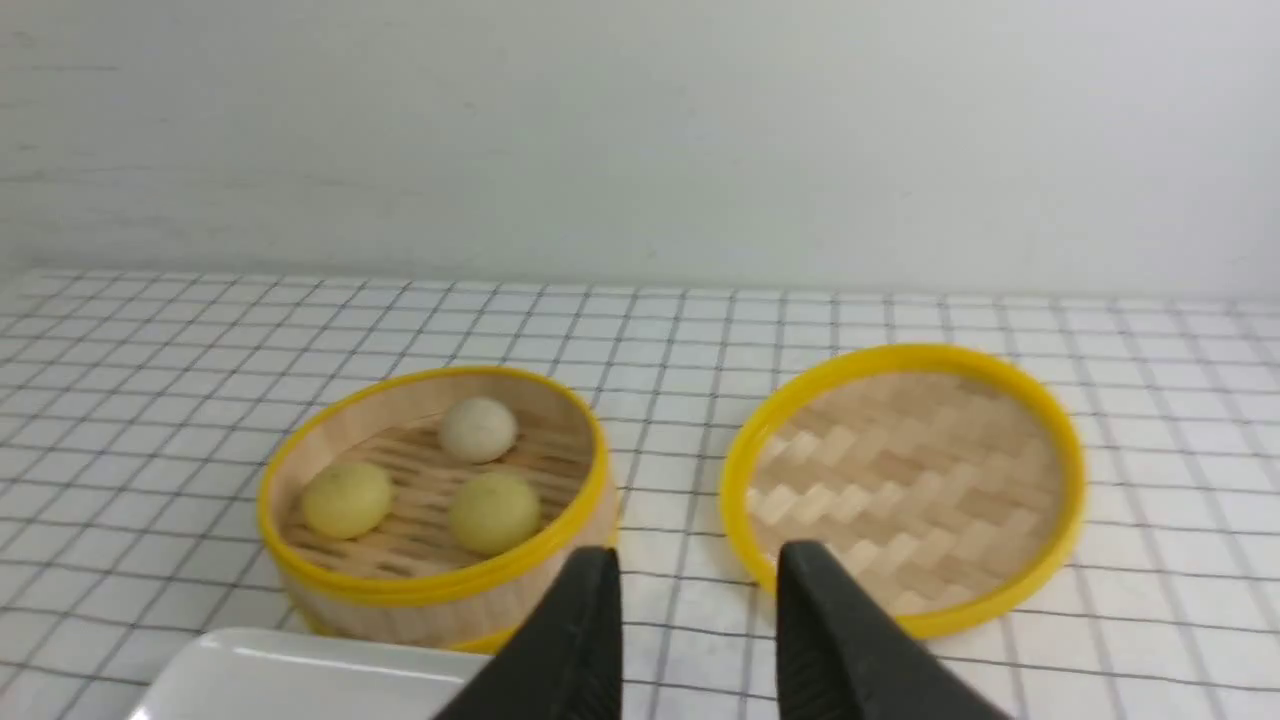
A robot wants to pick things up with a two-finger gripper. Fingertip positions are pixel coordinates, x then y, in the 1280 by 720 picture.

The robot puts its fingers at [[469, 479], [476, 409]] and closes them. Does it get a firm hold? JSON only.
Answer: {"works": true}

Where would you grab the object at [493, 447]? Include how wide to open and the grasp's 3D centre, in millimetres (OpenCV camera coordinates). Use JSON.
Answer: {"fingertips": [[424, 443], [533, 432]], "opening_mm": 79, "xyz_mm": [-130, 44, 656]}

